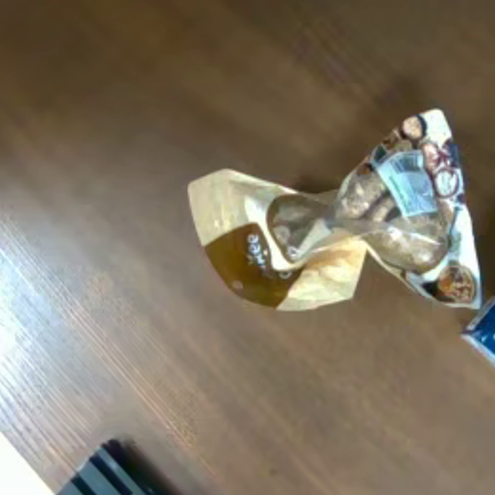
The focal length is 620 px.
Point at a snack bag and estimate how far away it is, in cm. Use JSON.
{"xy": [291, 239], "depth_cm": 44.3}
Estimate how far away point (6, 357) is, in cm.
49.9
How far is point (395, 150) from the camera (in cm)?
45.0
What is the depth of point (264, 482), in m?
0.454
